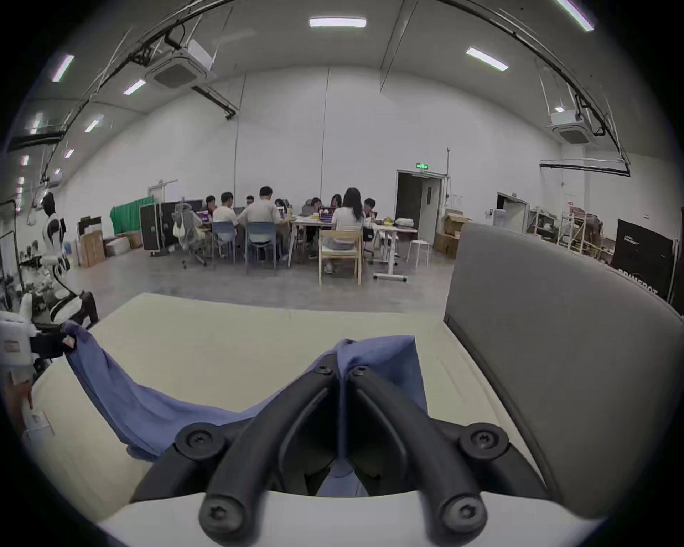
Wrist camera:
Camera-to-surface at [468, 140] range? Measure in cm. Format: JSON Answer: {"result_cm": 463}
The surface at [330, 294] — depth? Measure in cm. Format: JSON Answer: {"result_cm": 238}
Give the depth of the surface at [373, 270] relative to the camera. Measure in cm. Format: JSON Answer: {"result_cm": 330}
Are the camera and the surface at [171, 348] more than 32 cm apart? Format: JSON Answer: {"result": true}
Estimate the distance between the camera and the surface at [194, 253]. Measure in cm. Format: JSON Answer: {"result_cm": 321}
